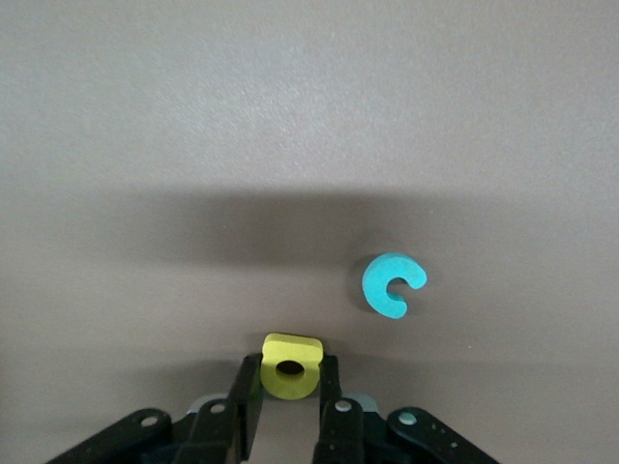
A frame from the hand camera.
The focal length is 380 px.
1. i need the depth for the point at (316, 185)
14.6 cm.
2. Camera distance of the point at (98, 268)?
15.0 cm.
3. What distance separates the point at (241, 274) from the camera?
15.1 cm.
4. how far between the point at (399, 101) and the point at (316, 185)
4.4 cm.
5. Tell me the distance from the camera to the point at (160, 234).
14.8 cm.
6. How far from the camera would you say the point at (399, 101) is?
14.1 cm.
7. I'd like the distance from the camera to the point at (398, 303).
14.8 cm.
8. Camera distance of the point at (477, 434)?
16.7 cm.
